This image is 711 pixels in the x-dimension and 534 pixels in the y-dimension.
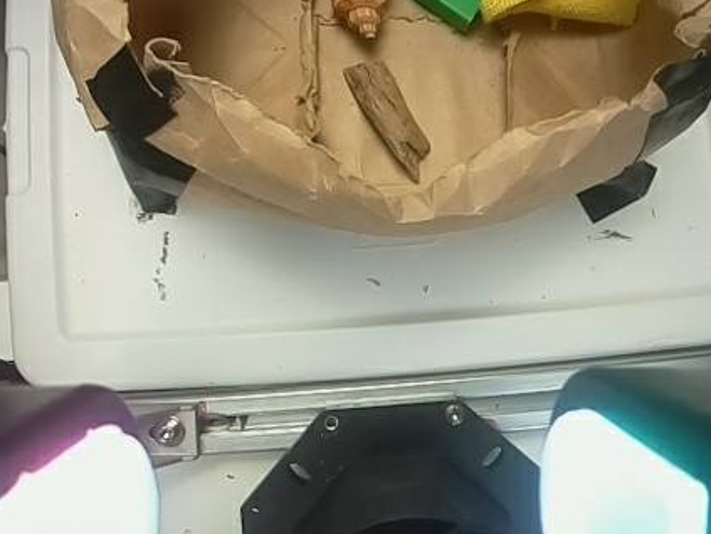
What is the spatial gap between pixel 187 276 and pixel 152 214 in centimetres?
3.8

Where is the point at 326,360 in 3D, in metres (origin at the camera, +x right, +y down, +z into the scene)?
(-0.015, 0.048, 0.287)

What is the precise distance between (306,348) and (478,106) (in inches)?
6.12

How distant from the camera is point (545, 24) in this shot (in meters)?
0.287

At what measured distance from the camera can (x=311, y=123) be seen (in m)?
0.280

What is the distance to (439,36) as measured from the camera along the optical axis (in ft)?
0.957

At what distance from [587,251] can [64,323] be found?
277 mm

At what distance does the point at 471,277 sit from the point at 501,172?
0.109 meters

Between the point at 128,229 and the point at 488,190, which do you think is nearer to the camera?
the point at 488,190

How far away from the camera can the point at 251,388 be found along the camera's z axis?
0.949ft

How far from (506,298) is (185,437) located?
0.180 meters

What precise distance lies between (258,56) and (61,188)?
127 millimetres

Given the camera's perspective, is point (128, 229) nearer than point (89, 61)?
No

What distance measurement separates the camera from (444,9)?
28.2cm

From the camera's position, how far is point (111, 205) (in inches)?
11.27

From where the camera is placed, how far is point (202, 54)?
0.286 metres

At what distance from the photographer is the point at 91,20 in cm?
17.0

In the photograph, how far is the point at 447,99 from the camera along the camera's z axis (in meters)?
0.291

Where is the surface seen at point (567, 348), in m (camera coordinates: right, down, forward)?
(0.108, 0.042, 0.290)

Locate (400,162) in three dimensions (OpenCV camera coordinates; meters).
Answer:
(0.024, -0.054, 0.286)
